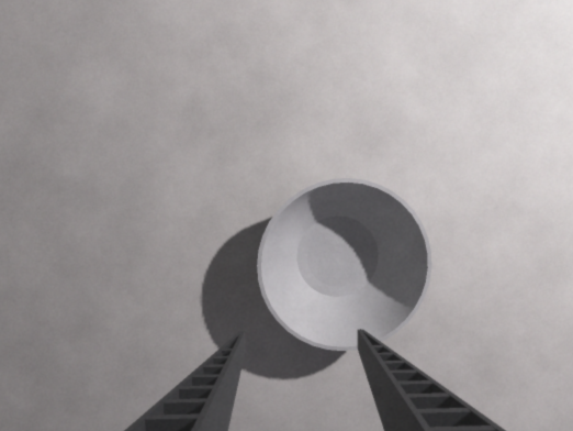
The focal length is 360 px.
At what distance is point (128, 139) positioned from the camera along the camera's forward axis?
0.974 ft

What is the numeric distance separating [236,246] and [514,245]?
0.786 ft

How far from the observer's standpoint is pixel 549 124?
297 millimetres

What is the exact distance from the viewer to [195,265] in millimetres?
305

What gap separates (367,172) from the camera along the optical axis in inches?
11.78

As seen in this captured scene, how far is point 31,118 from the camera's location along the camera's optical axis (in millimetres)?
296

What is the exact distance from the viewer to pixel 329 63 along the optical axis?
0.29 meters

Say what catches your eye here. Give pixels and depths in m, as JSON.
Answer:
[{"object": "bowl", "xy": [344, 263], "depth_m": 0.301}]

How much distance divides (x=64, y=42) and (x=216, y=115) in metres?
0.13

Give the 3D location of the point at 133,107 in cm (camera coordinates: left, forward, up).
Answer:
(12.3, 29.5, 8.7)

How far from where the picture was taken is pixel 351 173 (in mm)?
299

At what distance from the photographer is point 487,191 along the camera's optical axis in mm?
301

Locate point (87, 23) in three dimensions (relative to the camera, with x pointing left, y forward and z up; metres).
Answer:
(0.156, 0.290, 0.150)

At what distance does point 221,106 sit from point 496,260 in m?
0.27

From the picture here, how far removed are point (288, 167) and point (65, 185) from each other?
18.3 cm
